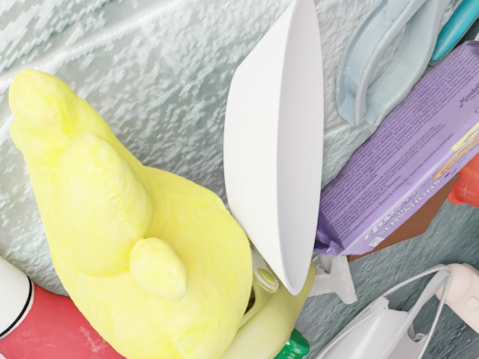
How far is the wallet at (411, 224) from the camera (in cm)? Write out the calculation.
Opposite edges: (365, 255), (458, 175)
Actual size ≈ 11.7 cm
Size in the image = sqrt((458 - 365)^2 + (255 - 175)^2) = 123 px
Focal length ≈ 800 px
Distance from the camera = focal length * actual size / size in the image = 800 * 11.7 / 123 = 76.1 cm
